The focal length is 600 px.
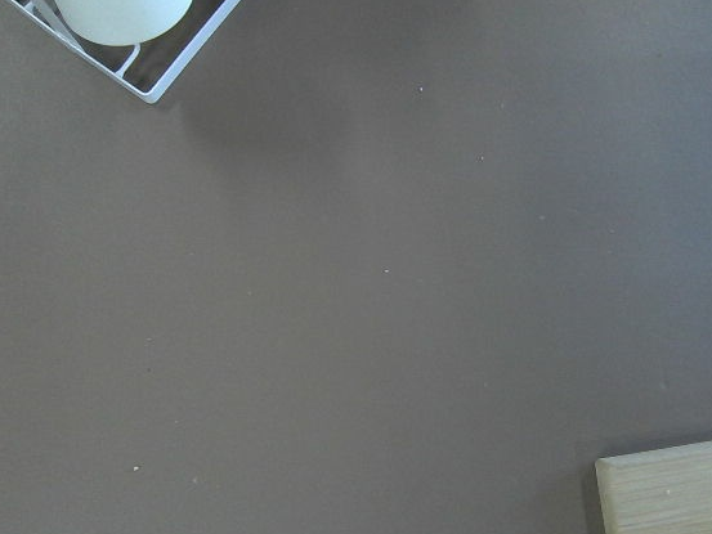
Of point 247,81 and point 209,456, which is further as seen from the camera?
point 247,81

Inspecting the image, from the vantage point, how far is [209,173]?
1.343 ft

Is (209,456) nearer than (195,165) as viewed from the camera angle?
Yes

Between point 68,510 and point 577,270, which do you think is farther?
point 577,270

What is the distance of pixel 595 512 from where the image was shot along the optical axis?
398 millimetres

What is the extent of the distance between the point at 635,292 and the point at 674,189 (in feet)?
0.275

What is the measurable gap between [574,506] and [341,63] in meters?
0.346

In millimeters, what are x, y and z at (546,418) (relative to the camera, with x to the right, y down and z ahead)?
(130, 104, 405)

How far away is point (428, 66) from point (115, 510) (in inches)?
14.33

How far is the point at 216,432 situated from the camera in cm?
38.6

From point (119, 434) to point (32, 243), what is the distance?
0.135m

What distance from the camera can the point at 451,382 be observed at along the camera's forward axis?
0.403 m

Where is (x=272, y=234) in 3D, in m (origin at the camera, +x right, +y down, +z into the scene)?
(-0.056, -0.022, 0.407)

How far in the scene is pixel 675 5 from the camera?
457mm

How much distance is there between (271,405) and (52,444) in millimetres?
137

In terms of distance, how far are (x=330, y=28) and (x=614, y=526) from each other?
0.391 meters

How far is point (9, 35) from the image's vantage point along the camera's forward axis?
1.348 ft

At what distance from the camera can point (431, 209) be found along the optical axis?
0.419m

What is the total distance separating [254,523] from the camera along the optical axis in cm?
38.0

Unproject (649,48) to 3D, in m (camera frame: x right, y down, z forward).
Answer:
(0.222, -0.166, 0.450)

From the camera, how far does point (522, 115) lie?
434mm
